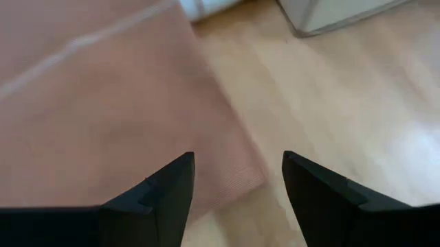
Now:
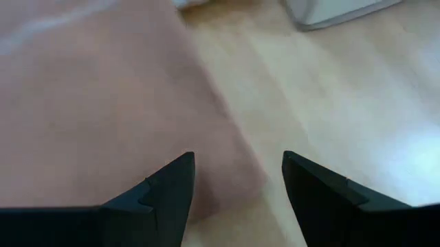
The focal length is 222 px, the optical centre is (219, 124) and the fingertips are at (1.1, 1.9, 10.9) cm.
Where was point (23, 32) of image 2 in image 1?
[64, 49]
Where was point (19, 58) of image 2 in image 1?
[60, 69]
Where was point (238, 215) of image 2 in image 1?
[246, 203]
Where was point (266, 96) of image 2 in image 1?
[268, 97]
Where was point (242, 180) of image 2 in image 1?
[247, 175]
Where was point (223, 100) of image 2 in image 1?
[230, 101]
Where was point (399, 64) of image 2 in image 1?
[392, 66]
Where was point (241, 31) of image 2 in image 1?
[244, 39]
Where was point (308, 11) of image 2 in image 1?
[305, 19]
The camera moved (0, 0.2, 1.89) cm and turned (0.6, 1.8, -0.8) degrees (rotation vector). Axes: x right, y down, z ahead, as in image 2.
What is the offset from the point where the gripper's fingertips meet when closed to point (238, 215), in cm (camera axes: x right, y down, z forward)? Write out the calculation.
In image 1: (246, 203)
Lens distortion: small
Corrected for the turn = (246, 203) rotated by (-0.6, -1.8, 0.8) degrees = (238, 206)
Parallax in y = 206 - 215 = -9 px, too small to triangulate
Depth ≈ 12.7 cm
Right of the camera = (x - centre x) · depth / focal length = (238 - 219) · 12.7 / 222 = 1.1 cm
Down from the camera = (y - centre y) · depth / focal length = (215 - 124) · 12.7 / 222 = 5.2 cm
From the fingertips = (right, down, depth) - fingertips = (1.1, 5.2, 12.7) - (1.1, 1.9, 10.9) = (0.0, 3.3, 1.8) cm
Is that point where the fingertips would close? no
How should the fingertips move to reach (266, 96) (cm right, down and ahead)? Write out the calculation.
In image 1: (268, 97)
Lens distortion: small
Corrected for the turn = (268, 97) rotated by (-0.6, -1.8, 0.8) degrees = (261, 100)
Parallax in x = 261 - 266 = -5 px, too small to triangulate
Depth ≈ 15.4 cm
Right of the camera = (x - centre x) · depth / focal length = (266 - 219) · 15.4 / 222 = 3.3 cm
Down from the camera = (y - centre y) · depth / focal length = (96 - 124) · 15.4 / 222 = -1.9 cm
From the fingertips = (right, down, depth) - fingertips = (3.3, -1.9, 15.4) - (1.1, 1.9, 10.9) = (2.2, -3.8, 4.5) cm
Is that point where the fingertips would close? no
